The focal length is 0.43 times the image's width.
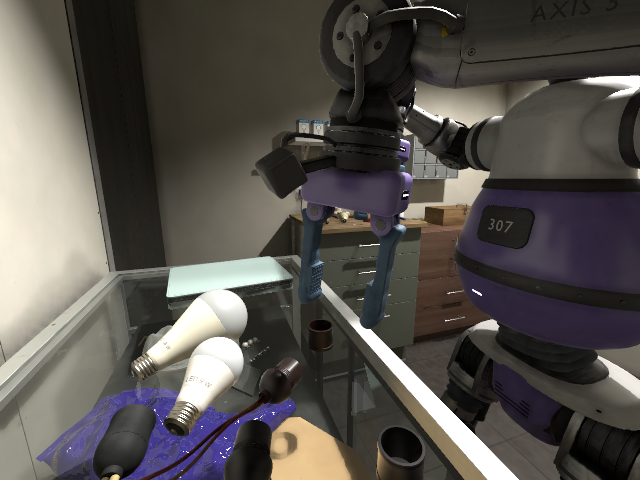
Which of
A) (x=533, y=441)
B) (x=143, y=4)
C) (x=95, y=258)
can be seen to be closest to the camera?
(x=95, y=258)

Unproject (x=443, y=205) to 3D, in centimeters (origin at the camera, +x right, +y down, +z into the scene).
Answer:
(99.2, -27.7, 232.2)

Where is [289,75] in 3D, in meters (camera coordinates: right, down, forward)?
(-0.186, -1.001, 1.759)

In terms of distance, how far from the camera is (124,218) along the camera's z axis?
1074 millimetres

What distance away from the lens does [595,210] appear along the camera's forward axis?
490 mm

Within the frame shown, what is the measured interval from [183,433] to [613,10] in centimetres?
42.5

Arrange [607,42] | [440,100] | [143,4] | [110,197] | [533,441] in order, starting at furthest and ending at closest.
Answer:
[440,100] > [143,4] > [533,441] > [110,197] > [607,42]

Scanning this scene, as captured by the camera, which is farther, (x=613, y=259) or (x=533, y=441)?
(x=533, y=441)

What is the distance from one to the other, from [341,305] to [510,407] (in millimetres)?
574

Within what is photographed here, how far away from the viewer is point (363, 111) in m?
0.208

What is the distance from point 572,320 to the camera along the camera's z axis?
517 millimetres

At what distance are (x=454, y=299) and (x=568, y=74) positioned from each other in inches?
80.26

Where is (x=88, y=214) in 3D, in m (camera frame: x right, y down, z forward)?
(-0.559, -0.062, 0.697)

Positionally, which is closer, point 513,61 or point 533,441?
point 513,61

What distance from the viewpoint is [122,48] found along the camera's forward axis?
47.54 inches

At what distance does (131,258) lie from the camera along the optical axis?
1119 mm

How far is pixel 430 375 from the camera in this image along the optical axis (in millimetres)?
1693

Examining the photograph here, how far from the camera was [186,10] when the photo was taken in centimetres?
153.3

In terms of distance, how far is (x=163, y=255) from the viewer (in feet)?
5.554

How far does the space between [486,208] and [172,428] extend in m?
0.668

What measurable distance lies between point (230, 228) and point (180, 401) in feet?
5.336

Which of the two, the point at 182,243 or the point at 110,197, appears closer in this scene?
the point at 110,197

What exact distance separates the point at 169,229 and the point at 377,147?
177.1 centimetres
